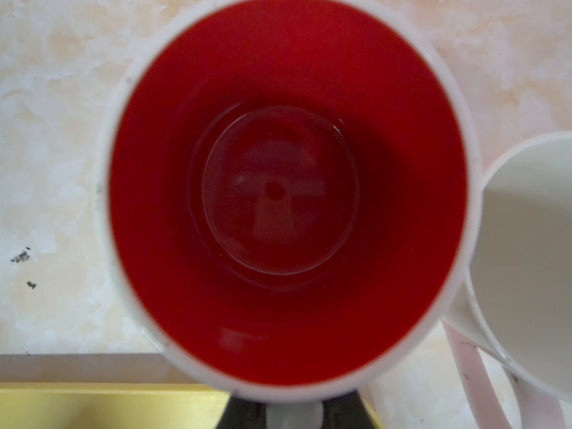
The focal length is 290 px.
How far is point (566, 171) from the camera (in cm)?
10.9
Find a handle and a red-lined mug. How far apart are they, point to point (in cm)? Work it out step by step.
Handle: pixel (541, 410), depth: about 10.0 cm
Red-lined mug: pixel (289, 187), depth: about 13.2 cm
Offset in the image plane: about 11.5 cm
Depth offset = 13.2 - 10.0 = 3.2 cm
Distance = sqrt(offset in the image plane^2 + depth offset^2) = sqrt(11.5^2 + 3.2^2) = 11.9 cm
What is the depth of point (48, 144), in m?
0.204
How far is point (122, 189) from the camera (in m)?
0.066
